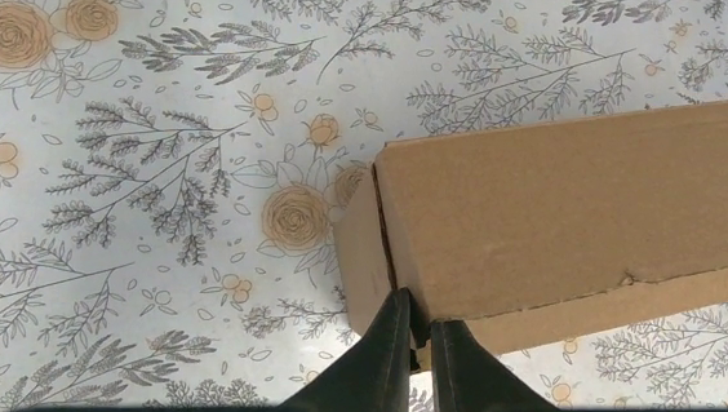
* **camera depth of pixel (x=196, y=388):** 12.4 in.
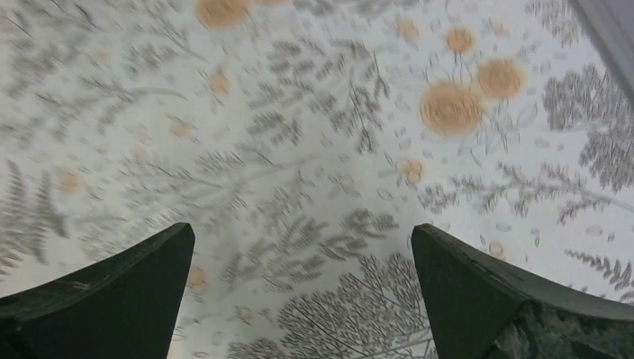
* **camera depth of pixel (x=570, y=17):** 11.1 in.
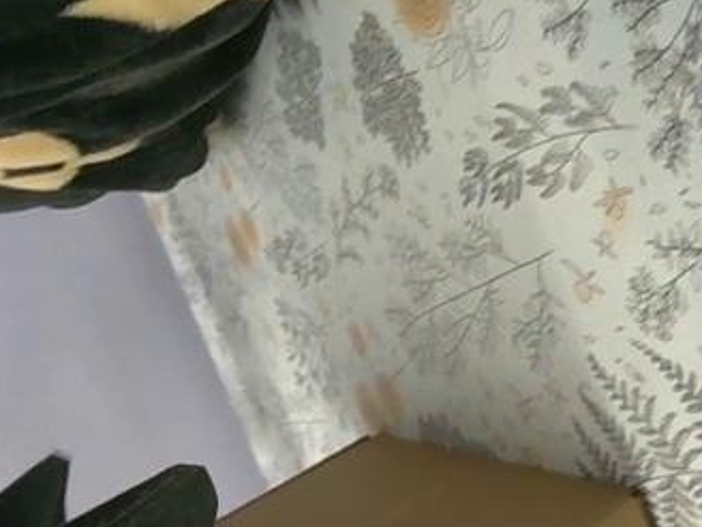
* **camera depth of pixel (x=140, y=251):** 37.4 in.
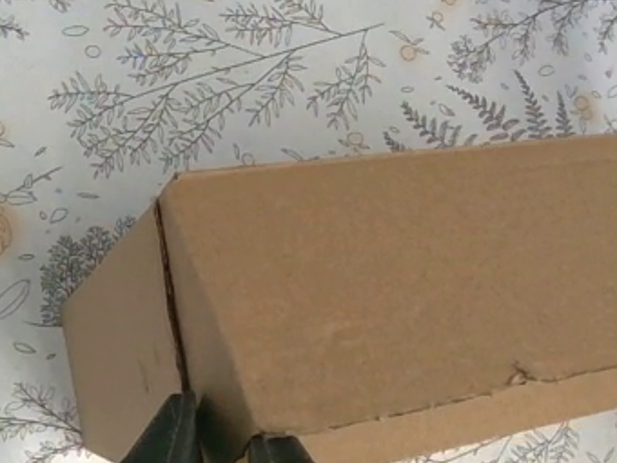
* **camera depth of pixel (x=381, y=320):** 5.9 in.
